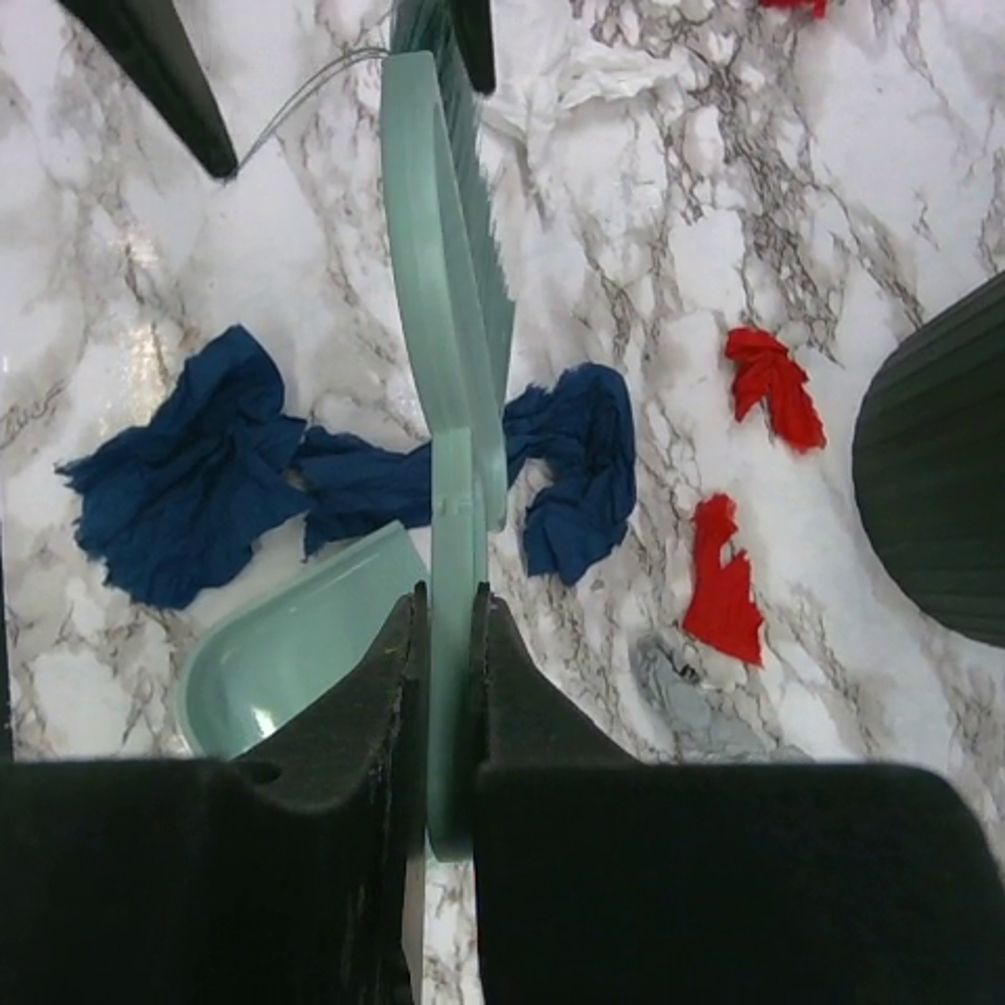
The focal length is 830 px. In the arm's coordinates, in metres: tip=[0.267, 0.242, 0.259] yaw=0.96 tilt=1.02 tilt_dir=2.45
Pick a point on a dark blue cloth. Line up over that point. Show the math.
Dark blue cloth: pixel (181, 493)
Spot straight below the gripper: (412, 621)
Gap right in the image ~ -0.106 m
Gap up in the image ~ 0.059 m
Image right, in the arm's axes = (cos(yaw), sin(yaw)) = (cos(0.96), sin(0.96)) = (0.574, 0.819)
Image up, in the arm's axes = (-sin(yaw), cos(yaw)) = (-0.819, 0.574)
Move = gap right * image right + gap up * image up = -0.106 * (0.574, 0.819) + 0.059 * (-0.819, 0.574) = (-0.109, -0.053) m
Target = tip + move = (0.267, 0.242) + (-0.109, -0.053) = (0.158, 0.189) m
Length of the move = sqrt((-0.109)**2 + (-0.053)**2) = 0.121 m
Already lined up (within 0.02 m)? 0.121 >= 0.02, so no
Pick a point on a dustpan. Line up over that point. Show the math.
Dustpan: pixel (264, 664)
Spot straight below the gripper: (412, 621)
Gap right in the image ~ -0.067 m
Gap up in the image ~ -0.019 m
Image right, in the arm's axes = (cos(yaw), sin(yaw)) = (cos(0.96), sin(0.96)) = (0.574, 0.819)
Image up, in the arm's axes = (-sin(yaw), cos(yaw)) = (-0.819, 0.574)
Move = gap right * image right + gap up * image up = -0.067 * (0.574, 0.819) + (-0.019) * (-0.819, 0.574) = (-0.023, -0.066) m
Target = tip + move = (0.267, 0.242) + (-0.023, -0.066) = (0.244, 0.176) m
Length of the move = sqrt((-0.023)**2 + (-0.066)**2) = 0.070 m
Already lined up (within 0.02 m)? 0.070 >= 0.02, so no
